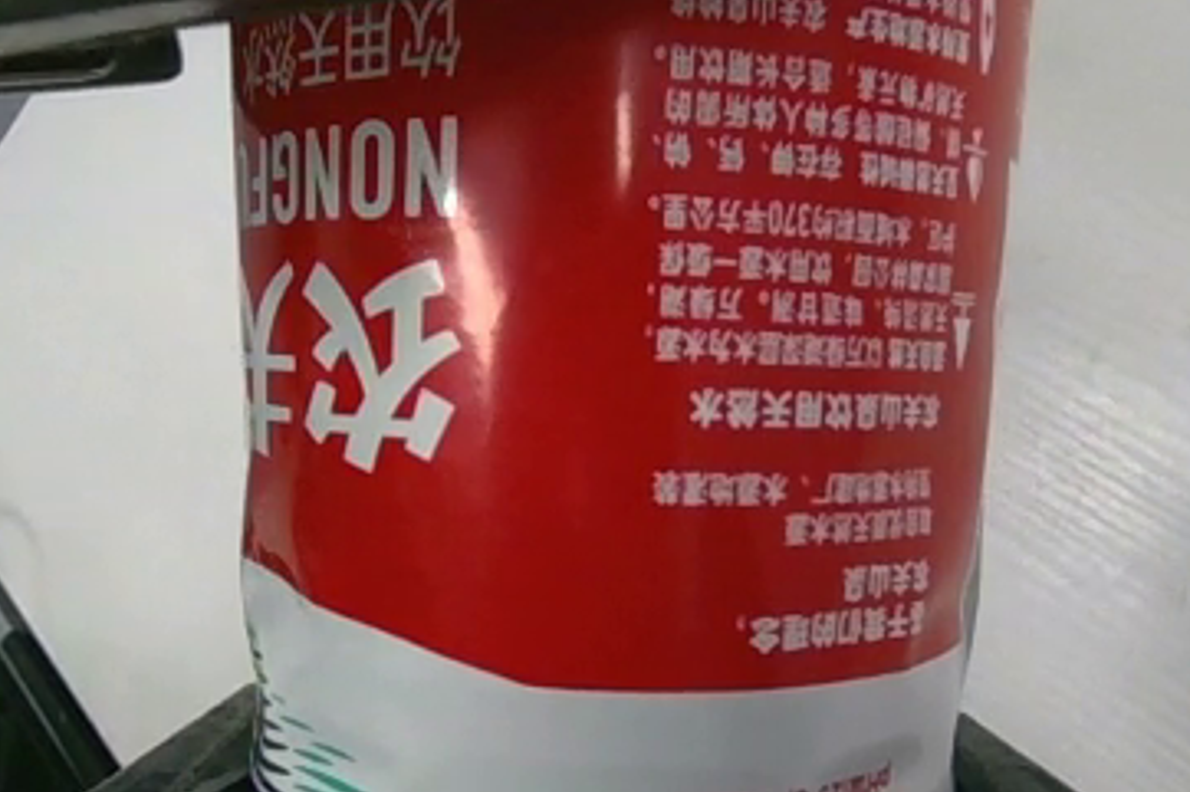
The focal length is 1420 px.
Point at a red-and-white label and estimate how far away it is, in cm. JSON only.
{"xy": [619, 185], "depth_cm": 8.7}
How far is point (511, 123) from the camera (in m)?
0.086
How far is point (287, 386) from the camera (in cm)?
9.9
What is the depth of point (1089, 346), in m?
0.344
